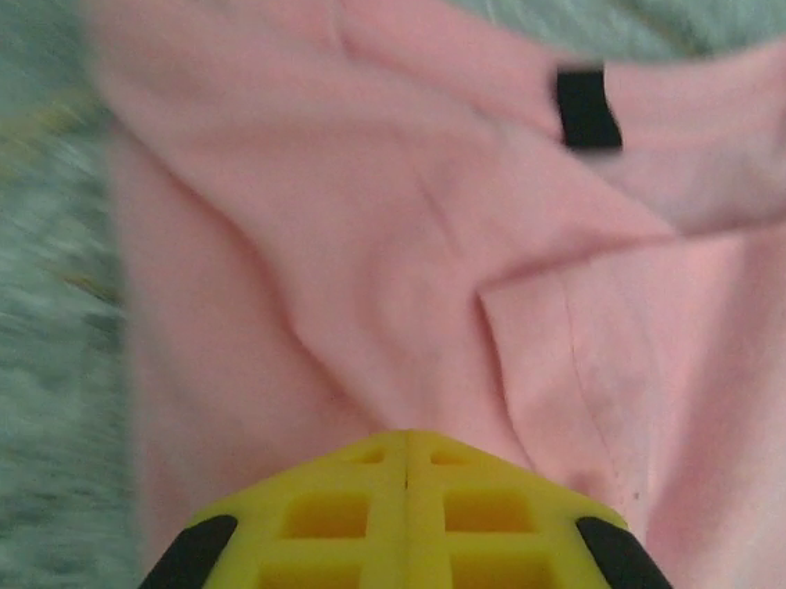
> Estimate depth: the pink cloth seen at x=370, y=245. Use a full sentence.
Measured from the camera, the pink cloth seen at x=370, y=245 is 0.110 m away.
> Figure out the length of the black tag seen at x=587, y=117. Use a full sentence.
The true length of the black tag seen at x=587, y=117, not its pixel size, is 0.020 m.
> How far does the camera sit from the black tag seen at x=587, y=117? Use a full sentence.
In this image, the depth of the black tag seen at x=587, y=117 is roughly 0.134 m.
